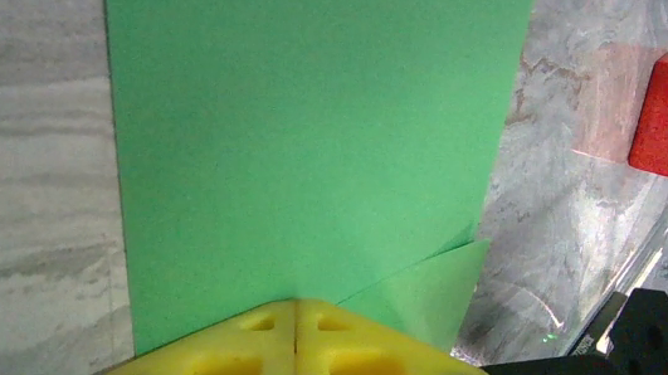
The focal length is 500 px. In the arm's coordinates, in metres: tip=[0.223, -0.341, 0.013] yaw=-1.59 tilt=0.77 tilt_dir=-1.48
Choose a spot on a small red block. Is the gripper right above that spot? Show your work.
Small red block: at (658, 117)
Spot straight below the gripper: (287, 324)
Offset right in the image ~ 0.255 m
Offset up in the image ~ -0.015 m, after correcting for the viewing angle (in raw pixels, the point is above the landing spot)
Image right, in the arm's axes = (cos(yaw), sin(yaw)) = (cos(-1.59), sin(-1.59)) = (-0.019, -1.000)
Image up, in the arm's axes = (-sin(yaw), cos(yaw)) = (1.000, -0.019)
Move = offset right * image right + offset up * image up = 0.255 * (-0.019, -1.000) + (-0.015) * (1.000, -0.019) = (-0.020, -0.255) m
New position = tip + move = (0.223, -0.341) + (-0.020, -0.255) = (0.203, -0.596) m
Length of the move = sqrt((-0.020)**2 + (-0.255)**2) = 0.256 m
Lined up (within 0.02 m)? 0.256 >= 0.02, so no
